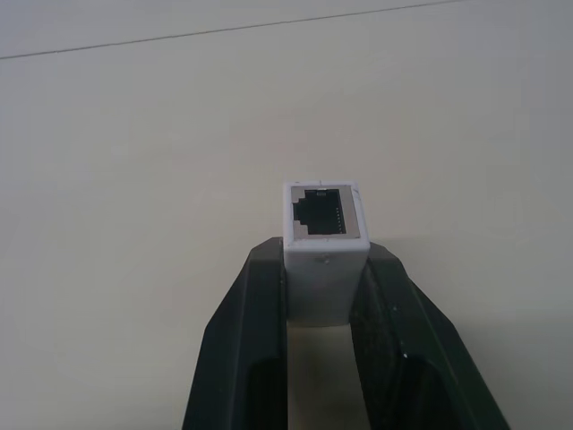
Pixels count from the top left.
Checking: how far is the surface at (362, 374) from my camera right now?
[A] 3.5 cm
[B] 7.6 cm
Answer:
[B] 7.6 cm
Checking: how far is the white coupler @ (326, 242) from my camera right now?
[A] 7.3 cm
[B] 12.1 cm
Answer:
[A] 7.3 cm
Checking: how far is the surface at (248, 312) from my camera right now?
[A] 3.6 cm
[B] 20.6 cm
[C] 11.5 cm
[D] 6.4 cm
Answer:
[D] 6.4 cm
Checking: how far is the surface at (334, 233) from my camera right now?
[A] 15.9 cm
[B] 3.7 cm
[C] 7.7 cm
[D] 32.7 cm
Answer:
[C] 7.7 cm
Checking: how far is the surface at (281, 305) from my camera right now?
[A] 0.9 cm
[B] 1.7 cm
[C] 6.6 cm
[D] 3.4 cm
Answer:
[C] 6.6 cm
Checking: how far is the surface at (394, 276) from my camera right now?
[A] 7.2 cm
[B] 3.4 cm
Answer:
[A] 7.2 cm
